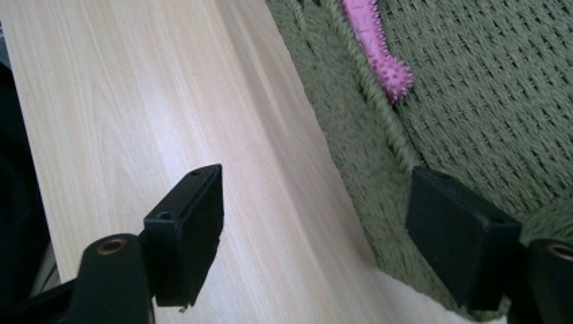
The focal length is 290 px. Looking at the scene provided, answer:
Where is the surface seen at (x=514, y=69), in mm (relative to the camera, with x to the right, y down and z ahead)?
(178, -72, 228)

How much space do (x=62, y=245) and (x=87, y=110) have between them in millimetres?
115

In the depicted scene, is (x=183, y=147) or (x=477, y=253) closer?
(x=477, y=253)

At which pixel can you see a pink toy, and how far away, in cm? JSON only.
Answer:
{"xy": [379, 50], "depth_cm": 21.0}

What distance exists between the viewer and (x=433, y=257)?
84 mm

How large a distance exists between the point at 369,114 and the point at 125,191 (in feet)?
0.681

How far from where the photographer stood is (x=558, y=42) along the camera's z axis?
22.9 centimetres

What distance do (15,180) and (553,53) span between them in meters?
0.507

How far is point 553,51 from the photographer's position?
22.9 centimetres

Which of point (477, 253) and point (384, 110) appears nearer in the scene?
point (477, 253)

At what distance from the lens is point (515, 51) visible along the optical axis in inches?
9.03

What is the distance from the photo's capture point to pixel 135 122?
0.249 metres

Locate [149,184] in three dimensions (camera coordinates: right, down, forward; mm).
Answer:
(-111, 18, 237)

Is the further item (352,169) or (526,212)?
(526,212)

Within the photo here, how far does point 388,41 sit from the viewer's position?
9.48 inches

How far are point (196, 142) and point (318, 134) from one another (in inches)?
3.91

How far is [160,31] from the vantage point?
26.6 centimetres

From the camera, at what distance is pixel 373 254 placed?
208 millimetres
